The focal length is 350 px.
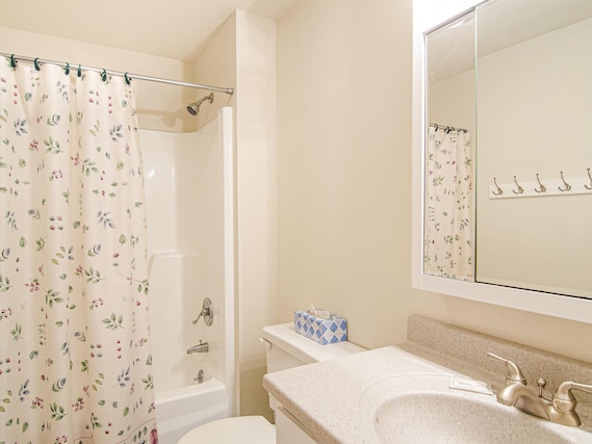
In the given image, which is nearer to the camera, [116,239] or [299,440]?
[299,440]

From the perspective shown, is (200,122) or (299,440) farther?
(200,122)

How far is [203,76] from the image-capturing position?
2.37 m

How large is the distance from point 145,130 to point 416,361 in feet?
7.40

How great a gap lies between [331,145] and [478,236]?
0.77 m

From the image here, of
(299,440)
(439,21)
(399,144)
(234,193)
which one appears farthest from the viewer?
(234,193)

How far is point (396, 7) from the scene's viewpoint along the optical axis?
1216 millimetres

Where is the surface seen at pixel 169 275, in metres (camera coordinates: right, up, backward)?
(-0.84, -0.35, -2.34)

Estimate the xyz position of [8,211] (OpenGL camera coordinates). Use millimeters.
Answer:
(-1139, 41, -1399)

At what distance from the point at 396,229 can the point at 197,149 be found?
5.34 ft

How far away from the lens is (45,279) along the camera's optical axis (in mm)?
1470

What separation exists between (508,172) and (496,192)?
0.19 feet

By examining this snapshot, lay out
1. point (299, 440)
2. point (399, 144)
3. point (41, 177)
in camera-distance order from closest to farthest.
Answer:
point (299, 440) → point (399, 144) → point (41, 177)

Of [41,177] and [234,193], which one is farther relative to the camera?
[234,193]

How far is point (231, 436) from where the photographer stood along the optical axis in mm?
1450

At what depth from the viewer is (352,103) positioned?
4.63ft

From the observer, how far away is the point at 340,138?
1.47 m

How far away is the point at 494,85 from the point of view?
91 cm

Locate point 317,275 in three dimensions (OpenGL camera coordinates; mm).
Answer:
(101, -245, -1626)

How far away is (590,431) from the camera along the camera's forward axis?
656 millimetres

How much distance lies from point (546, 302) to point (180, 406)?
1618 mm

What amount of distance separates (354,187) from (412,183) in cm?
33

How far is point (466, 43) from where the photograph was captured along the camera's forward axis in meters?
0.98
